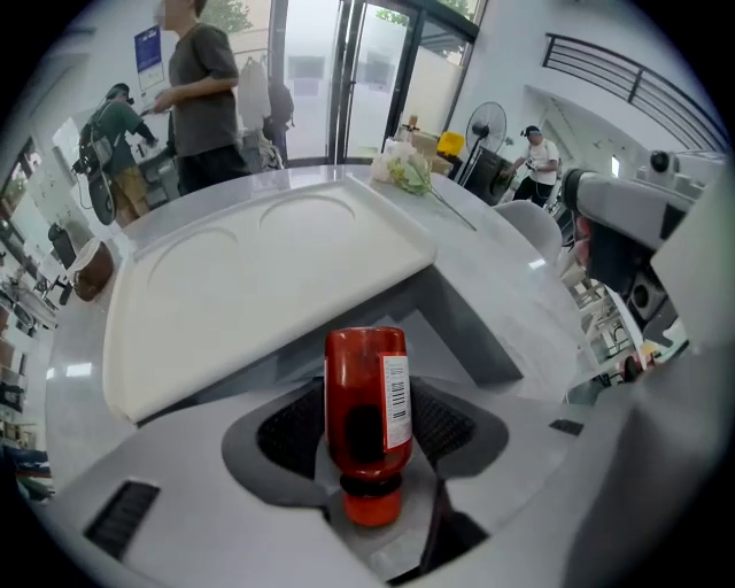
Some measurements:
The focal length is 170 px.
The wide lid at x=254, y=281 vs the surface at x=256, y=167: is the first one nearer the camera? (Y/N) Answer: Y
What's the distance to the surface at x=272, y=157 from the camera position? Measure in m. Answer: 1.525 m
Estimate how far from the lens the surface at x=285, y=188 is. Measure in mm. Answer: 307 mm
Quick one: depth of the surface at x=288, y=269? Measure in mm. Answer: 109 mm
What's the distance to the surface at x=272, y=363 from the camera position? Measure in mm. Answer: 130 mm
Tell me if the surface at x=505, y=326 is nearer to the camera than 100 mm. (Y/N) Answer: N
